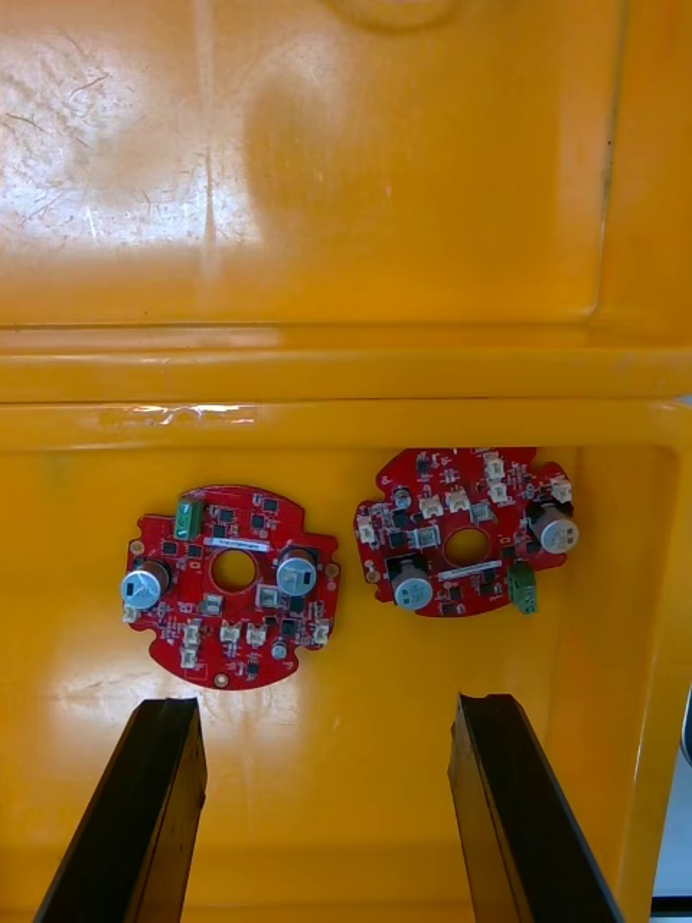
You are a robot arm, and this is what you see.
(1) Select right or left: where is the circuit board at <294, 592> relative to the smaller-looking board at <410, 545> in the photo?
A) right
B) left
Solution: B) left
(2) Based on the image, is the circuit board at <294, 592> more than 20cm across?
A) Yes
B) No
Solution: B) No
